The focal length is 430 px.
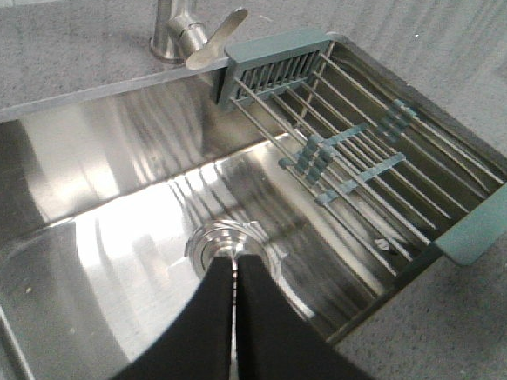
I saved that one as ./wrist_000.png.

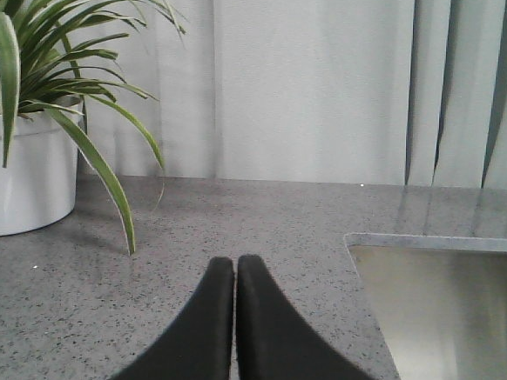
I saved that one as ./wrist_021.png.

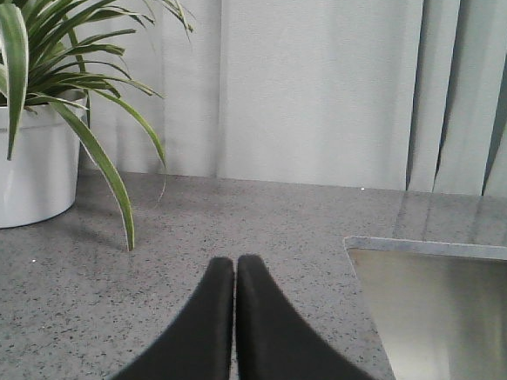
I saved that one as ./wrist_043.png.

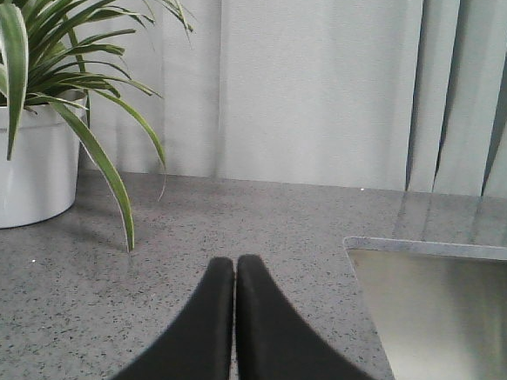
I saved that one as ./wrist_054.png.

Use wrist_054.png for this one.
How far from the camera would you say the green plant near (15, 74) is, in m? About 0.303 meters.
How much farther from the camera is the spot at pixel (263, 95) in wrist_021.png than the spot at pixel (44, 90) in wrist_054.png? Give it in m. 0.151 meters.
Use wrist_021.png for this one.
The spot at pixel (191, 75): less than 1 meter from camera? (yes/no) Yes.
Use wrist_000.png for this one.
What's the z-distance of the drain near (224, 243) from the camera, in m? About 0.627 meters.
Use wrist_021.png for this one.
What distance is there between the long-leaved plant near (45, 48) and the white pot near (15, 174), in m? About 0.145 meters.
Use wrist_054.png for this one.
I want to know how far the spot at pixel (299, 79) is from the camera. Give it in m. About 0.615 meters.
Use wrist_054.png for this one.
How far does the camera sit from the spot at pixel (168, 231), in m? About 0.475 meters.
